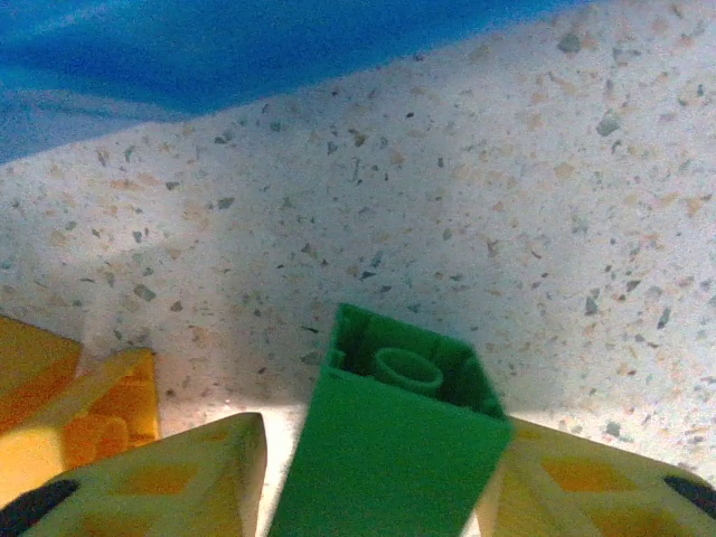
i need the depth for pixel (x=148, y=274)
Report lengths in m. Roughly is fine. About 0.10 meters.
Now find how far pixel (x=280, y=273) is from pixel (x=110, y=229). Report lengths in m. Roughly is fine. About 0.04 meters.
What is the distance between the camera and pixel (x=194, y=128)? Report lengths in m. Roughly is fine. About 0.09 meters.
